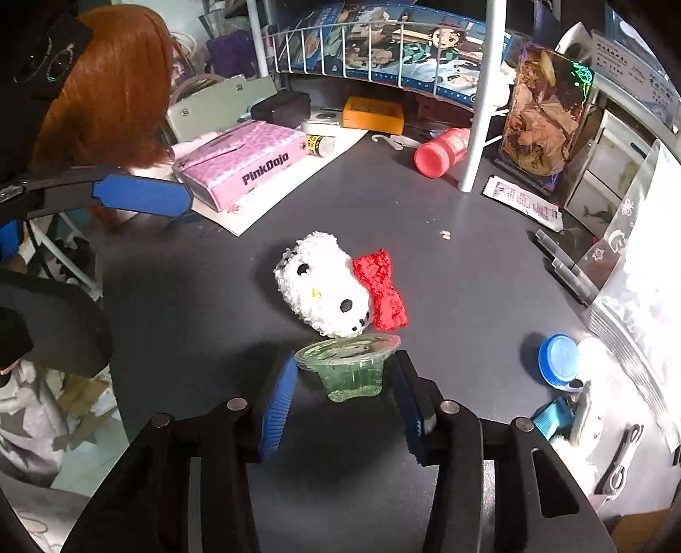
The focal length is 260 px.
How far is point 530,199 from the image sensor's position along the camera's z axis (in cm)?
19.3

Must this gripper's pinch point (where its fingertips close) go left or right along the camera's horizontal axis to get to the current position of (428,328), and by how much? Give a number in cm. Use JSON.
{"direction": "right", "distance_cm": 4.8}

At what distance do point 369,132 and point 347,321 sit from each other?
254mm

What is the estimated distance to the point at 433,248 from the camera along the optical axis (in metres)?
0.169

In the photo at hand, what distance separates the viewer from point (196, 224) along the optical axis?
0.204 m

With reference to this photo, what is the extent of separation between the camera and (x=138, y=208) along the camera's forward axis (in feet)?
0.329

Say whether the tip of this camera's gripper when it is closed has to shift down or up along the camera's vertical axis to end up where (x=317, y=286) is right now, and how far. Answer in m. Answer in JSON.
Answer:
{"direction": "up", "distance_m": 0.038}

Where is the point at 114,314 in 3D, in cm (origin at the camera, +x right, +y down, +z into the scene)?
(-19.0, 2.1, 16.0)

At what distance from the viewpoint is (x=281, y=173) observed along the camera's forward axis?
8.89 inches

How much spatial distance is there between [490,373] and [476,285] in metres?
0.057

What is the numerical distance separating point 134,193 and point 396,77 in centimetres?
23.0

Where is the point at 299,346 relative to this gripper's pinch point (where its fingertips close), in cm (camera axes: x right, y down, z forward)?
(-2.3, -0.6, 1.0)

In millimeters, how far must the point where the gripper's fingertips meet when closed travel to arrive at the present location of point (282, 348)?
34

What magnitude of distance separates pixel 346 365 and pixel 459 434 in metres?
0.049

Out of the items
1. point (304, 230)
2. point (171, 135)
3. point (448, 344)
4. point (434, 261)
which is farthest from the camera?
point (171, 135)

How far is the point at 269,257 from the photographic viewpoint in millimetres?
175

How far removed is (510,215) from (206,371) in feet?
0.840

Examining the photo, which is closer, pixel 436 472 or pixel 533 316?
pixel 436 472

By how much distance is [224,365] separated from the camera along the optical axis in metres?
0.136

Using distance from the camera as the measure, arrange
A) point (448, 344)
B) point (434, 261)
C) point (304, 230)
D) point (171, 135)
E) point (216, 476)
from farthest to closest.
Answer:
1. point (171, 135)
2. point (304, 230)
3. point (434, 261)
4. point (448, 344)
5. point (216, 476)

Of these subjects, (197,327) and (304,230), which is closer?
(197,327)

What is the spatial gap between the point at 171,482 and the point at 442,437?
3.17 inches

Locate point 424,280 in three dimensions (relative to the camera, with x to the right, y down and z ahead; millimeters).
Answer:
(53, -6, 156)

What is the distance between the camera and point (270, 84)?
30.1 centimetres

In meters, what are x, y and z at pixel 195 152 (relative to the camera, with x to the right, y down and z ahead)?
(-0.146, -0.138, 0.209)

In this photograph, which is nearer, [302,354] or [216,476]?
[216,476]

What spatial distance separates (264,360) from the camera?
136 millimetres
